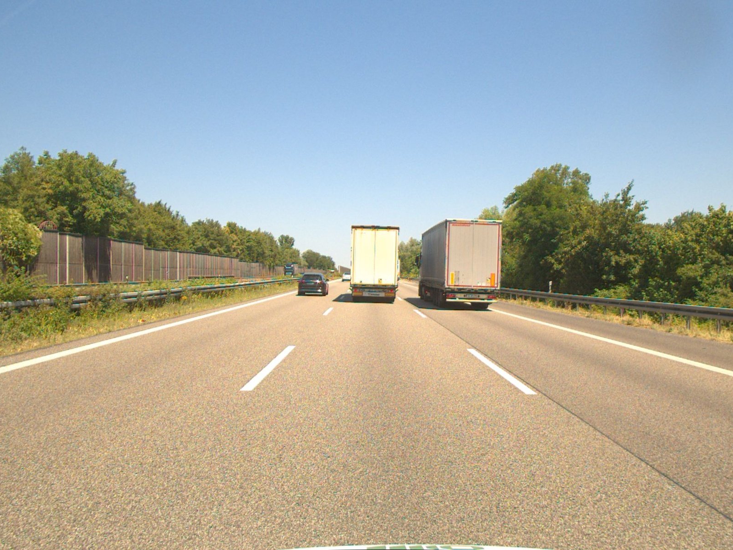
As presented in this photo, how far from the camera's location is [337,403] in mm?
8795

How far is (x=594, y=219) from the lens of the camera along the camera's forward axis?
128 ft

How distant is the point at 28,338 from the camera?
15434mm

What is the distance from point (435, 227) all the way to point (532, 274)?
50.7ft

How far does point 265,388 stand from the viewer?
986cm

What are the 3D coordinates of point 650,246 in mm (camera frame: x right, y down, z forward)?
(12878, -1245, 33238)

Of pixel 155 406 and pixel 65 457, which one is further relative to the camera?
pixel 155 406

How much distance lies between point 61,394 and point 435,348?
8089mm

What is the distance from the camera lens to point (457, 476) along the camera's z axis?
561cm

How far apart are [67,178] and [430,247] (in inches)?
1852

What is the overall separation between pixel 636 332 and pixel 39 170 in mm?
70443

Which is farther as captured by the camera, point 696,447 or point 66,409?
point 66,409

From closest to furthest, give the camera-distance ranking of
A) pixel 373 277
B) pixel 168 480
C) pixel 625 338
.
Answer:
pixel 168 480
pixel 625 338
pixel 373 277

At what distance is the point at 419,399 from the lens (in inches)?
358

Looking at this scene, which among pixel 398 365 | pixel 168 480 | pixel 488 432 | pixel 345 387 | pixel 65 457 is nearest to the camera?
pixel 168 480

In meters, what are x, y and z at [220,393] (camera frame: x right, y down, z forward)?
(-1.85, 1.44, 9.43)

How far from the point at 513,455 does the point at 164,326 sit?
1609 centimetres

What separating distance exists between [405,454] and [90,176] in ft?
250

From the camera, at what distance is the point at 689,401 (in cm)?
908

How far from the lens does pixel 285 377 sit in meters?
11.0

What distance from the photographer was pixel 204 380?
34.8 ft

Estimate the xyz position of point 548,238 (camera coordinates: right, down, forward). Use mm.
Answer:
(12364, -2340, 49827)

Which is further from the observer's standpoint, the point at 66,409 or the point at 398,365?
the point at 398,365
